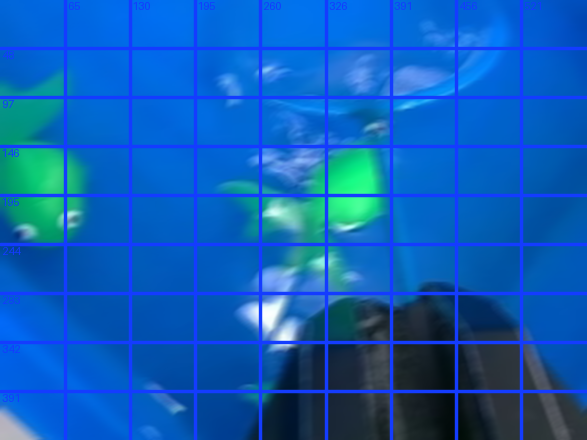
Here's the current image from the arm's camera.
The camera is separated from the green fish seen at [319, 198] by 6.8 in.
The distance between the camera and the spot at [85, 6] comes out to 7.1 in.
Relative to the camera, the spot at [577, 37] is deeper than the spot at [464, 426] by 5.6 in.
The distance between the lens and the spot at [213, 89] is 7.1 in.
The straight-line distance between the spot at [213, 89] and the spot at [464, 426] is 5.3 in.
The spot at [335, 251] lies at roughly 7.0 in from the camera.
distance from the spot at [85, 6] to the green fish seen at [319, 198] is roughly 2.9 in
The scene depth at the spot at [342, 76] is 7.3 in.
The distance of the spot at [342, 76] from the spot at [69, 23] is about 2.7 in.
